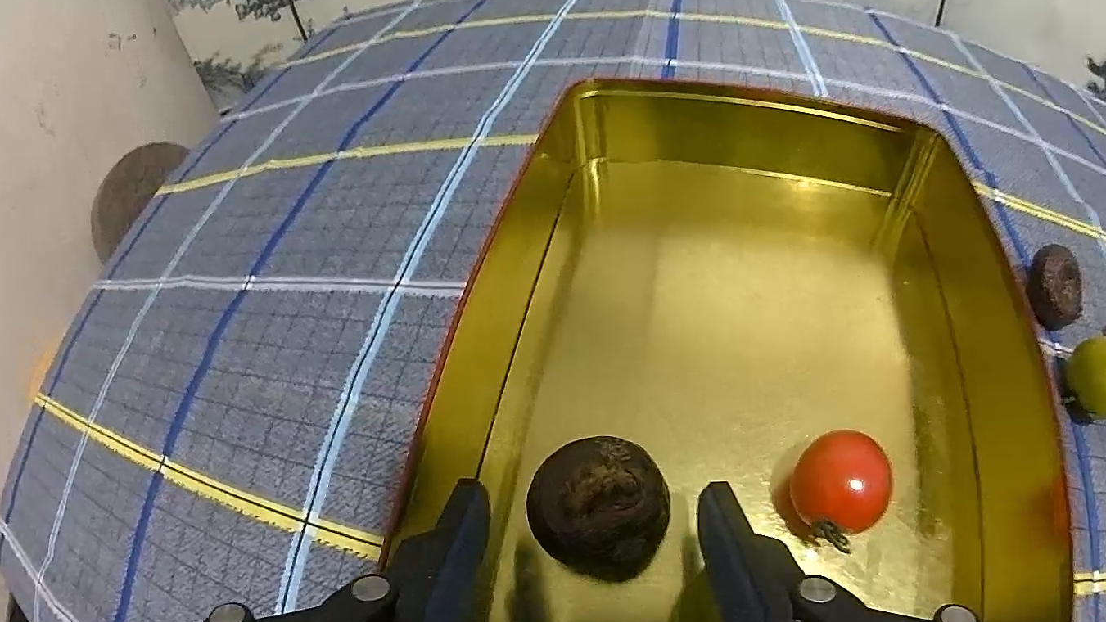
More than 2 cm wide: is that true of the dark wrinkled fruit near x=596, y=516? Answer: Yes.
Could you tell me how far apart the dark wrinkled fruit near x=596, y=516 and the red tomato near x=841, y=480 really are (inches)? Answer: 2.7 in.
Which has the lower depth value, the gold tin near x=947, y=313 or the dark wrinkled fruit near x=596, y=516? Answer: The dark wrinkled fruit.
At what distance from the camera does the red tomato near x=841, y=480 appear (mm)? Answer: 122 mm.
